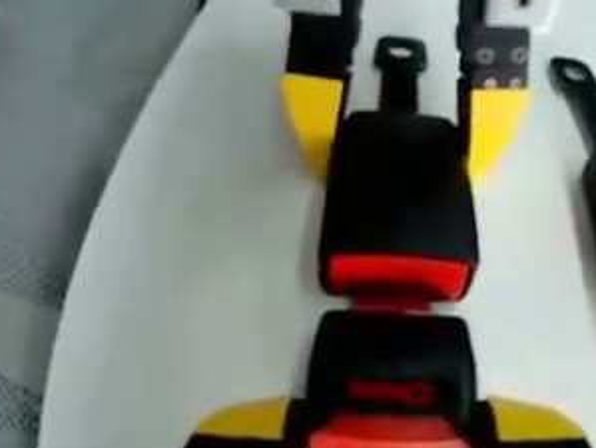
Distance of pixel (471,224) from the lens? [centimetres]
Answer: 12.3 cm
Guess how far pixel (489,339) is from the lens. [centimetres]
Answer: 13.1 cm
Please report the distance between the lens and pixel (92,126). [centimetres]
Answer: 21.3 cm
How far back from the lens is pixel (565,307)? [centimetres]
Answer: 13.2 cm
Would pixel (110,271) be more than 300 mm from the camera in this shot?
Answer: no
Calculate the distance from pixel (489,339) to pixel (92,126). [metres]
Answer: 0.220 m
